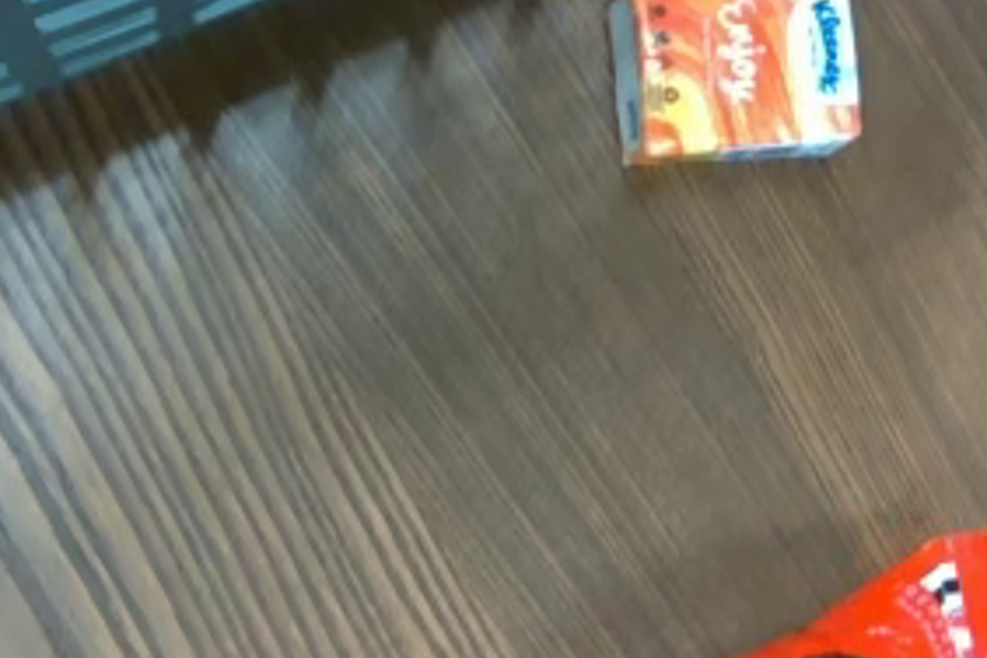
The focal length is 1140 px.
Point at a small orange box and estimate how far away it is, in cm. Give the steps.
Location: (736, 47)
Edge pixels: (616, 73), (857, 63)
Size in the image = √((857 - 616)² + (73 - 63)²) = 241 px
Real size ≈ 7.7 cm
Depth = focal length · real size / size in the image = 1140 · 7.7 / 241 = 36.4 cm
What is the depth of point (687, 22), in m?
0.342
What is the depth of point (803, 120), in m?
0.354
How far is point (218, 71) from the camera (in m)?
0.339
